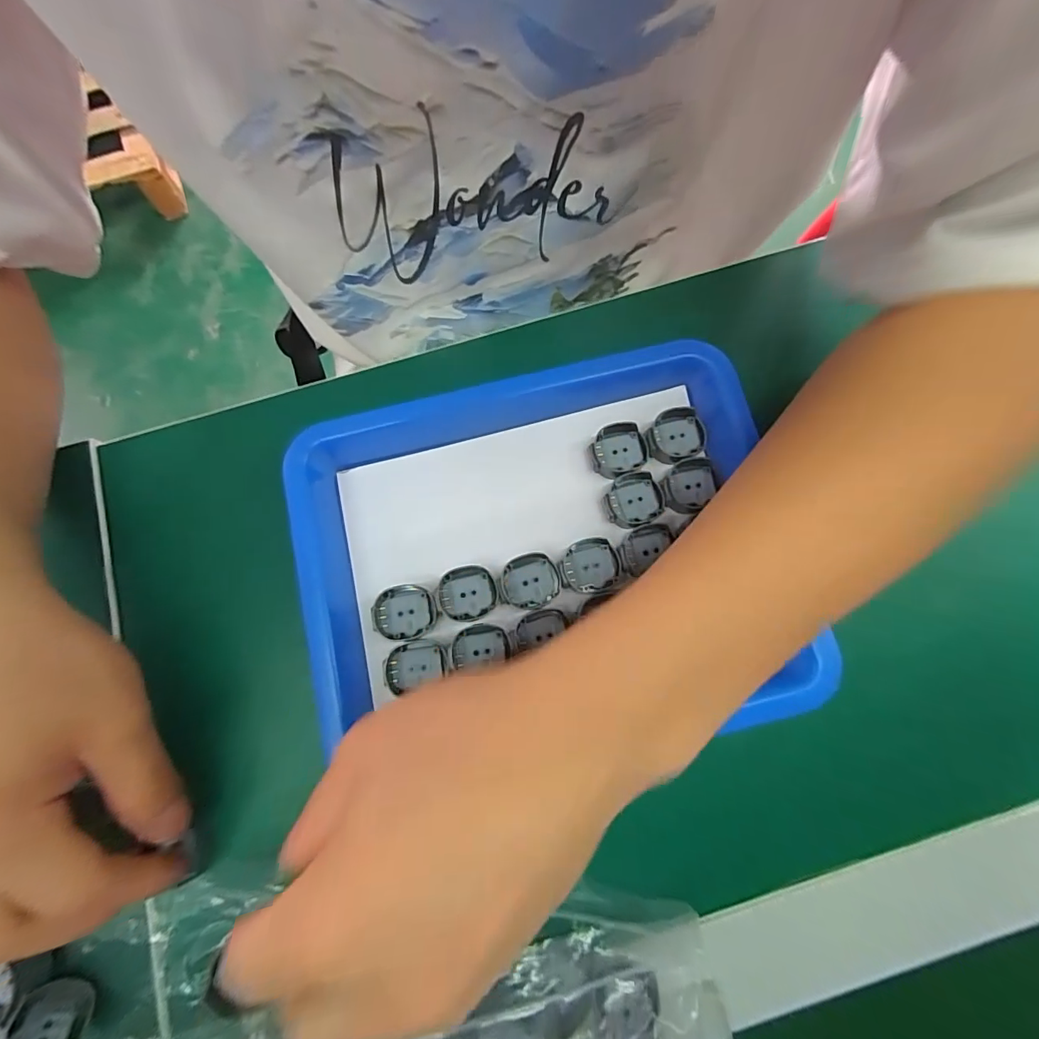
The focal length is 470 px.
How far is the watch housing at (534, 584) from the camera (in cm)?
22.1
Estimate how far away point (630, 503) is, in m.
0.227
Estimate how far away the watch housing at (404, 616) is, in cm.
21.8
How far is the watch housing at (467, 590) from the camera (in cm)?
21.9
